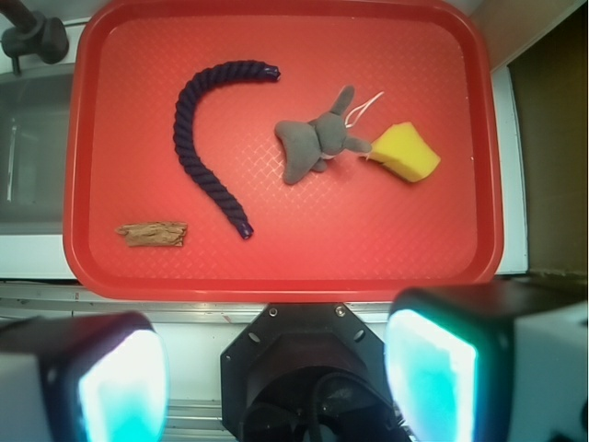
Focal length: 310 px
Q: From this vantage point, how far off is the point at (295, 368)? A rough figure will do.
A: roughly 20 cm
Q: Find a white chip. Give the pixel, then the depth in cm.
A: I don't see a white chip.
